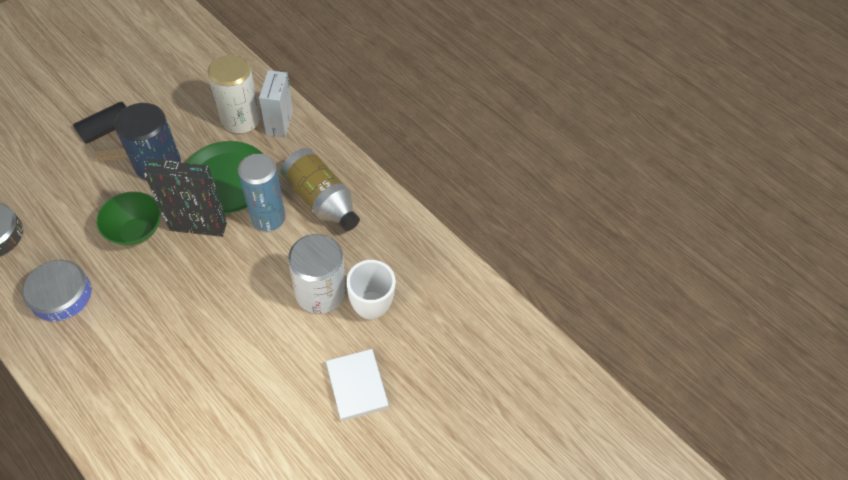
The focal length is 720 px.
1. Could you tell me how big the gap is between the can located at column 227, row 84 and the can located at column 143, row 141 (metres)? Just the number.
0.086
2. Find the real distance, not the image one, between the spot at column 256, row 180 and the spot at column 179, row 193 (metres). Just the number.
0.112
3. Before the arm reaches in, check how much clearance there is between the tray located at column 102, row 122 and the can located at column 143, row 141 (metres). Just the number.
0.067
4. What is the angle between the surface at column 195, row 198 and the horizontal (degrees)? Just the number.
90
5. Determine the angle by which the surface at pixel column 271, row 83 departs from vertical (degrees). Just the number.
90
